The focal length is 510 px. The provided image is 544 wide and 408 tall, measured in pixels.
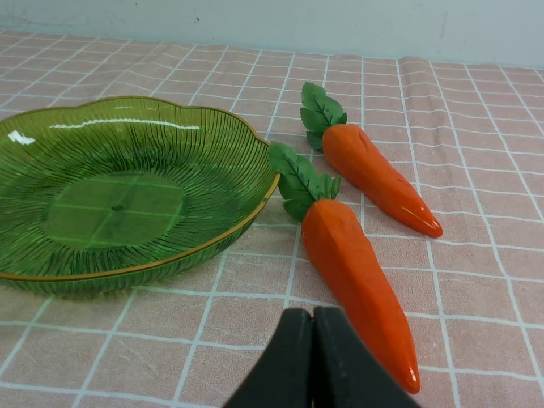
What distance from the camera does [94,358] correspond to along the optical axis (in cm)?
29.1

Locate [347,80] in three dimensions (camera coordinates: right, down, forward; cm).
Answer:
(9.5, -15.5, 64.6)

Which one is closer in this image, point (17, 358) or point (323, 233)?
point (17, 358)

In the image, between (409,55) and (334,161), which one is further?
(409,55)

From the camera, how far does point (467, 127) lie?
545 millimetres

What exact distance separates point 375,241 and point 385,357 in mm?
122

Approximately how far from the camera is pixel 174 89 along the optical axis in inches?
24.16

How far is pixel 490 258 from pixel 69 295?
290 mm

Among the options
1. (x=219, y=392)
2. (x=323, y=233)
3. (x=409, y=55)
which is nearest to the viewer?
(x=219, y=392)

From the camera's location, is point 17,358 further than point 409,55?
No

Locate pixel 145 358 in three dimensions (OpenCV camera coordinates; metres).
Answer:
(-0.071, 0.087, 0.292)

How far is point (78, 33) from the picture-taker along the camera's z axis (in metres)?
0.766

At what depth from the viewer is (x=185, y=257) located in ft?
1.045

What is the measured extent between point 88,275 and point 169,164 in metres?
0.193

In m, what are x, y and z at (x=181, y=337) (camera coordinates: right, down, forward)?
(-0.053, 0.079, 0.304)

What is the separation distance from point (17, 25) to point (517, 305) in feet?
2.500

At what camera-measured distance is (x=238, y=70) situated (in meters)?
0.667

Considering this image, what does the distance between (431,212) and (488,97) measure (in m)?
0.270

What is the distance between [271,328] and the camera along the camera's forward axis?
0.311 meters

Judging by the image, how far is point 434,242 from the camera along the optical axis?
0.383m

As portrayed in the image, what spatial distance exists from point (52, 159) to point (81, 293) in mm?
169

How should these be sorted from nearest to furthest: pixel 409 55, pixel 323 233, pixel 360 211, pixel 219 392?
1. pixel 219 392
2. pixel 323 233
3. pixel 360 211
4. pixel 409 55

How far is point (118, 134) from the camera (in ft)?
1.522
